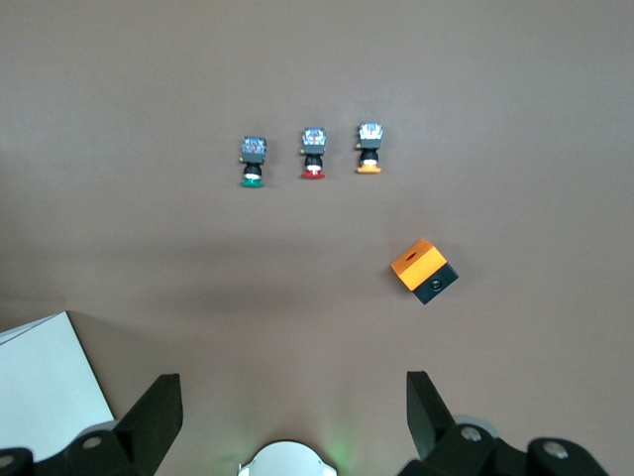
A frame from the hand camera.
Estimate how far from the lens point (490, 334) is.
69 centimeters

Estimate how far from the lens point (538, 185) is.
64 centimeters

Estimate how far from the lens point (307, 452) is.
72 centimeters

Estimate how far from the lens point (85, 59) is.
61 centimeters

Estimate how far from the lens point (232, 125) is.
63 centimeters

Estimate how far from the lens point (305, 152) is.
61 centimeters

